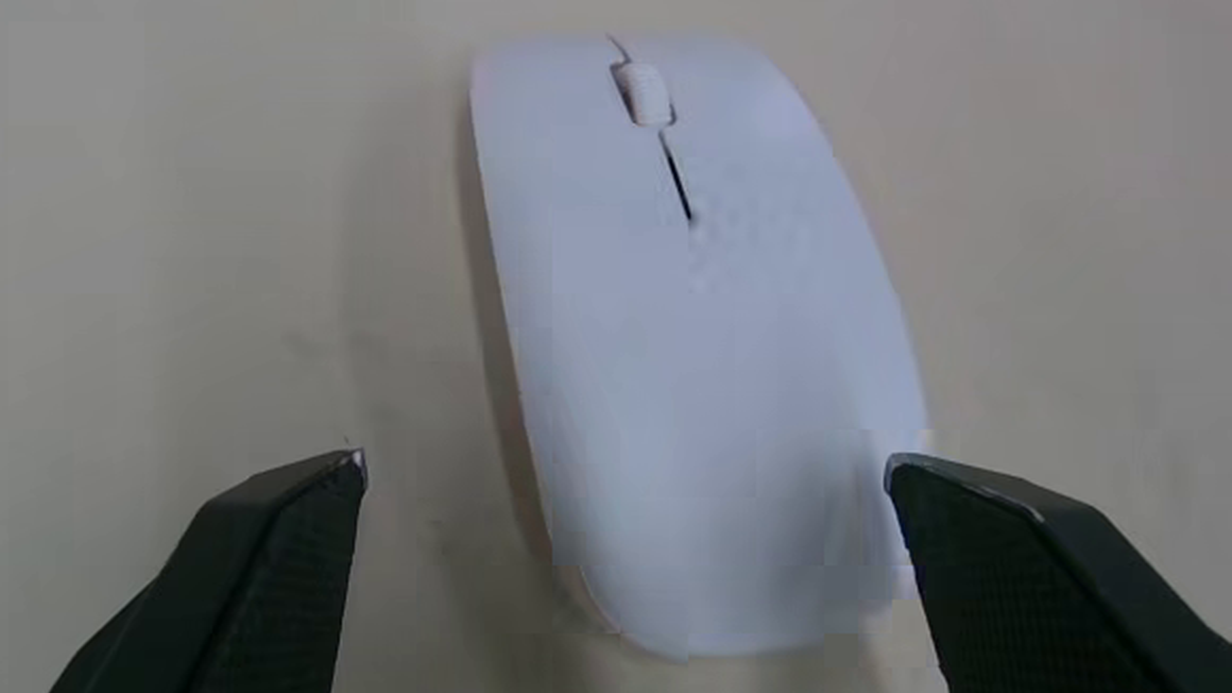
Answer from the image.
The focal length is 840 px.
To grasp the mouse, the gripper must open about 2.1 inches.
